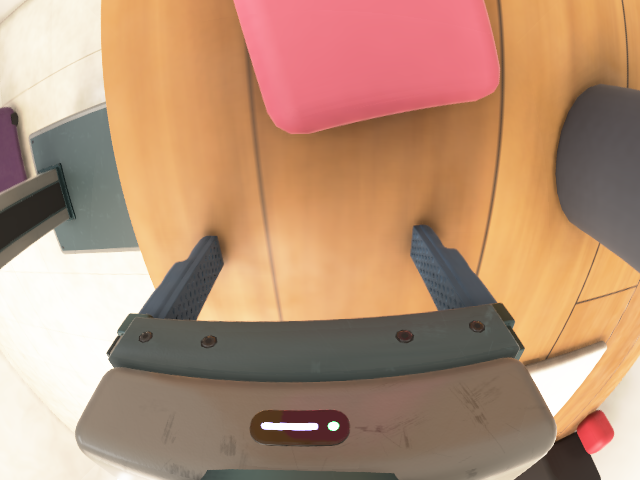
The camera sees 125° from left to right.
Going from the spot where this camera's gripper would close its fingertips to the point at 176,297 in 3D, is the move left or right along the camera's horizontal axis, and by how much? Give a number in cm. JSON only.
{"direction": "left", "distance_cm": 5.6}

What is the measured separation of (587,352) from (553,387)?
2.26 inches

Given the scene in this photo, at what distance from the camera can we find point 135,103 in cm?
12.4

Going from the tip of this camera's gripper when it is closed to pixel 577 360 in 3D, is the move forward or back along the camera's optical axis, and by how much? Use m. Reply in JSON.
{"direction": "forward", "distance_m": 0.050}

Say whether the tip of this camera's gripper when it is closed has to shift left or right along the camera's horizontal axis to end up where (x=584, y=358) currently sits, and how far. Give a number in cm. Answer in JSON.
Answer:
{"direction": "right", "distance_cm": 30.2}

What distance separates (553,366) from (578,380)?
102 millimetres

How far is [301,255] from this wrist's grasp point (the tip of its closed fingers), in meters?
0.01

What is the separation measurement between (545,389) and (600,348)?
8.7cm

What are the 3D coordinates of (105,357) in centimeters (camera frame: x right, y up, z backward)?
(-132.0, -72.3, -135.8)

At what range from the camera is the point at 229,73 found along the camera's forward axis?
0.12 metres

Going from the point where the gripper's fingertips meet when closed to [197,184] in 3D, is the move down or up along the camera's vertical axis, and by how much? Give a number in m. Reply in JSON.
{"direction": "up", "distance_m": 0.033}

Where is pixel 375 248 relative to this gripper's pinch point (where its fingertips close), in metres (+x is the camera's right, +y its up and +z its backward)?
(0.035, -0.002, -0.001)

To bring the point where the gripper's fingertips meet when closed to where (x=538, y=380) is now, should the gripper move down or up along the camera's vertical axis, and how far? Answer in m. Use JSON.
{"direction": "down", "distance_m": 0.144}

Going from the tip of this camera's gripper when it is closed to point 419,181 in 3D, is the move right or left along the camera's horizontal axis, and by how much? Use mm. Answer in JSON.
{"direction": "right", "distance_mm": 55}

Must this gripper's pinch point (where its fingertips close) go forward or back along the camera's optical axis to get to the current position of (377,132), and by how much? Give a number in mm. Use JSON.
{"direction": "back", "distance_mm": 28}

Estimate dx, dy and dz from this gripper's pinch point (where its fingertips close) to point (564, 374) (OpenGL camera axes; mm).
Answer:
(279, -149, -60)

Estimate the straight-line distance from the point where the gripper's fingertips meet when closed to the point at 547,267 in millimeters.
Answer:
175

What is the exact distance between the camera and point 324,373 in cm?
6.0

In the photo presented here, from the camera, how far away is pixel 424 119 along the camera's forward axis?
5.18 inches

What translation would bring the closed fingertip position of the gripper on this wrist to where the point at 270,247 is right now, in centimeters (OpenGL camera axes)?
(-2.5, -0.1, -0.1)
